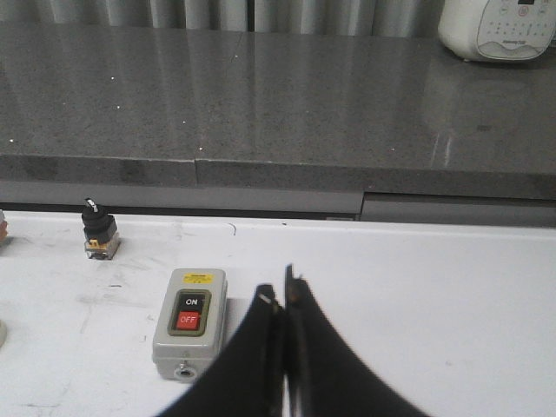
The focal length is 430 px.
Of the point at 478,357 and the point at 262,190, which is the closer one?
the point at 478,357

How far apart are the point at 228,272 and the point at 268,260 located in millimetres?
52

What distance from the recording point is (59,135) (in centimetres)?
58.5

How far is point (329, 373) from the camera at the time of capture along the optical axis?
2.80 inches

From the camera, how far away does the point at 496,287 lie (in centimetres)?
50.7

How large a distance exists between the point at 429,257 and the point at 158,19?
88.9 cm

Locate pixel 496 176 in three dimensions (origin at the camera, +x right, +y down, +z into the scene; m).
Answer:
(0.278, -0.027, 0.542)

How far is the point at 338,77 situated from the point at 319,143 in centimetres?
27.0

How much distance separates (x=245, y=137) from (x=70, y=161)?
0.226 metres

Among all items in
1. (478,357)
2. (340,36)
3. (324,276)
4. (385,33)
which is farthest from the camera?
(385,33)

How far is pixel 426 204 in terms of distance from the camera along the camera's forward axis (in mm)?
592

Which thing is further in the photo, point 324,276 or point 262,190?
point 262,190

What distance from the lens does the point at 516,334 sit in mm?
452

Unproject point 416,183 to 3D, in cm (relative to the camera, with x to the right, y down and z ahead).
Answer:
(18.2, -1.9, 55.2)

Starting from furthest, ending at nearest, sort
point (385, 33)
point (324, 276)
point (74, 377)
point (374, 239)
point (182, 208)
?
point (385, 33)
point (182, 208)
point (374, 239)
point (324, 276)
point (74, 377)

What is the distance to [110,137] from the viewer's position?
58.5cm

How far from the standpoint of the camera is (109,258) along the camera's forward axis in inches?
20.72

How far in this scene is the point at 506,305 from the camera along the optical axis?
1.593 feet

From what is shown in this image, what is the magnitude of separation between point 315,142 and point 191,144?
0.557 ft

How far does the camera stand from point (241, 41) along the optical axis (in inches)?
38.62

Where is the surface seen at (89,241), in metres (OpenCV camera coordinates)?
(-0.221, 0.052, 0.511)

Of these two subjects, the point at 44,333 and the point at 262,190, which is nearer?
the point at 44,333

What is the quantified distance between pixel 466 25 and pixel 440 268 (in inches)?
21.63
